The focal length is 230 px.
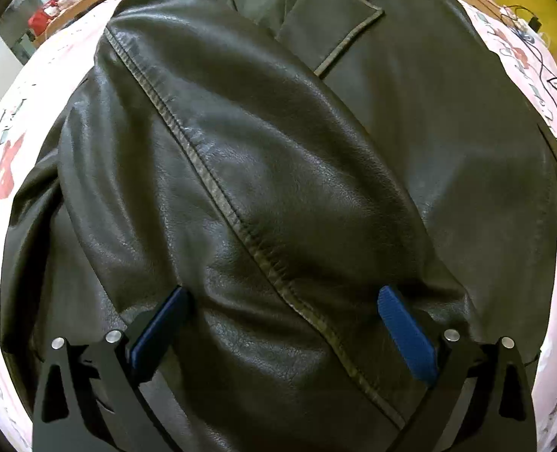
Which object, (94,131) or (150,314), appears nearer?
(150,314)

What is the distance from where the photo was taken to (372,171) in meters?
0.098

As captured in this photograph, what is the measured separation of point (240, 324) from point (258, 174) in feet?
0.230

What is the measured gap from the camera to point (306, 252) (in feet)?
0.335

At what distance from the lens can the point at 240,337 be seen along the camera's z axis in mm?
101

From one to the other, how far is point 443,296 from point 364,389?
2.46 inches

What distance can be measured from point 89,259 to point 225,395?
0.114 meters

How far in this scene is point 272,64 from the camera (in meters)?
0.105

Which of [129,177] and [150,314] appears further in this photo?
[129,177]

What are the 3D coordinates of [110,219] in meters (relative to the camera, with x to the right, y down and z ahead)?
(-0.098, -0.004, 0.110)

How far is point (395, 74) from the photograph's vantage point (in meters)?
0.117

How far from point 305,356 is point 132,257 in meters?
0.102

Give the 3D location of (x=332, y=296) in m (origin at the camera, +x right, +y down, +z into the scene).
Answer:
(0.025, 0.033, 0.104)

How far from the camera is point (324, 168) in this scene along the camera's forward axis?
103mm

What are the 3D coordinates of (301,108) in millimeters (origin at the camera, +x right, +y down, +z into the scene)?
(11, -58, 104)

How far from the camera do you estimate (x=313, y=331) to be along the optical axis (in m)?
0.099

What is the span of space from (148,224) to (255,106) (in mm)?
84

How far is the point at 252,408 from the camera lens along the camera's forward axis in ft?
0.298

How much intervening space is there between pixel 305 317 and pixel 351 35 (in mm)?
190

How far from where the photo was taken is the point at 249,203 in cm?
10.4
